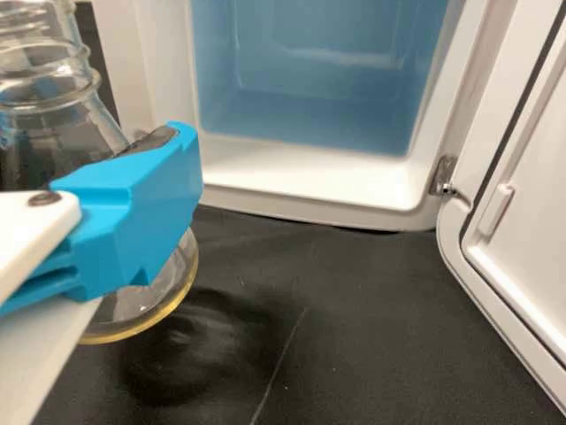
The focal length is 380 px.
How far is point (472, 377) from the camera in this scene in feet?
0.73

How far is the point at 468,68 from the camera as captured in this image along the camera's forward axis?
237mm

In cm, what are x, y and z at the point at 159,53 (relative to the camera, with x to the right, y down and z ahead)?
(-8.8, -11.8, 28.6)

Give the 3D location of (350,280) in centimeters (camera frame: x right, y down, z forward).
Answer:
(5.1, 4.9, 27.9)

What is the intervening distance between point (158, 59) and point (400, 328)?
253 mm

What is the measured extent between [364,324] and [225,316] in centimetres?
9.0

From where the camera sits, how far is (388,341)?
0.788 feet

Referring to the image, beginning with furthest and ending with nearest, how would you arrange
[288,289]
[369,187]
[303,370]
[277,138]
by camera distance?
[277,138] → [369,187] → [288,289] → [303,370]

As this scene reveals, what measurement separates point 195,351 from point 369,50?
35.9 cm

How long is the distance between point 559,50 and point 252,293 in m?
0.22

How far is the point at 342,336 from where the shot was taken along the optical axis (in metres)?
0.24

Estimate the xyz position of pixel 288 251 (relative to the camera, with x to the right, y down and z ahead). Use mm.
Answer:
(7, 30, 301)

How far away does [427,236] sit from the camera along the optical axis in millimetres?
308

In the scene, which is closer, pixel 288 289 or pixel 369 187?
pixel 288 289

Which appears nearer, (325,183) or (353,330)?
(353,330)

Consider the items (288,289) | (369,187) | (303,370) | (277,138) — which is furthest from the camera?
(277,138)

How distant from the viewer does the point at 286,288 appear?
272 millimetres

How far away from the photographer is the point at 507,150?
8.63 inches

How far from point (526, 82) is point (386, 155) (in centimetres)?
16.0

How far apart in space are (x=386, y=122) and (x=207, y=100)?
7.49 inches

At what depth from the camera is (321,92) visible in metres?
0.46

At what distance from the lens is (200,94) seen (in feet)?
1.22

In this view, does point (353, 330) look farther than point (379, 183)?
No
